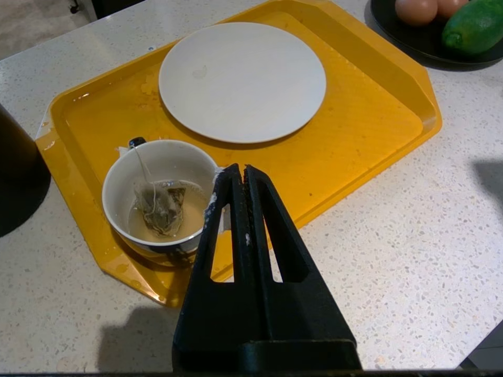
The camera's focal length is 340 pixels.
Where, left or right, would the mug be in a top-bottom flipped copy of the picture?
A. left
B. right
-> A. left
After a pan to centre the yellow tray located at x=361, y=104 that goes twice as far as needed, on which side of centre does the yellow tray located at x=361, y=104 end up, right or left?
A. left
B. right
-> A. left
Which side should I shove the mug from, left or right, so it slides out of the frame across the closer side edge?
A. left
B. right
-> B. right
